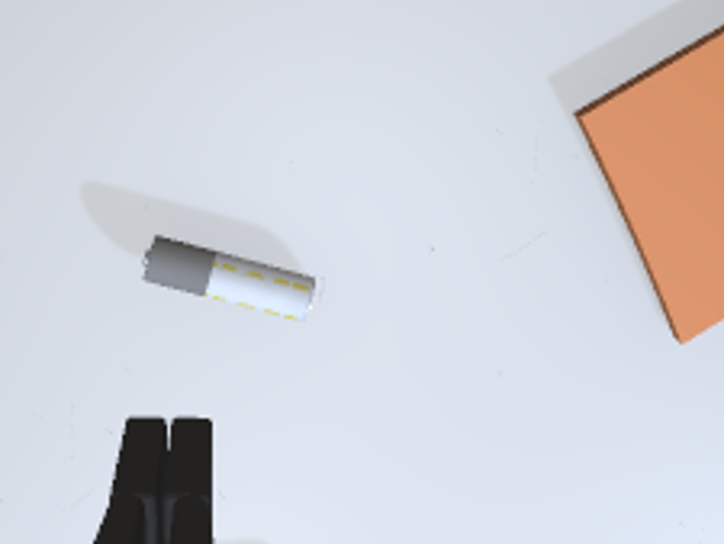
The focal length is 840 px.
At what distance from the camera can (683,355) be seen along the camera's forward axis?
0.937 ft

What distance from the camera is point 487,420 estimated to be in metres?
0.28

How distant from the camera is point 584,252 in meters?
0.27

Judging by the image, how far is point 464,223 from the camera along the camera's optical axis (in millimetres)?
260

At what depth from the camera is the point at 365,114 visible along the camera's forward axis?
0.24m

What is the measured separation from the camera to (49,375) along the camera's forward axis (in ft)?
0.86

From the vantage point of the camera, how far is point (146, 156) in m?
0.24

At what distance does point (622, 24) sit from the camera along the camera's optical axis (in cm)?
24.4

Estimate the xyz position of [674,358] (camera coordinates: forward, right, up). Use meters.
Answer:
(0.286, 0.112, -0.029)
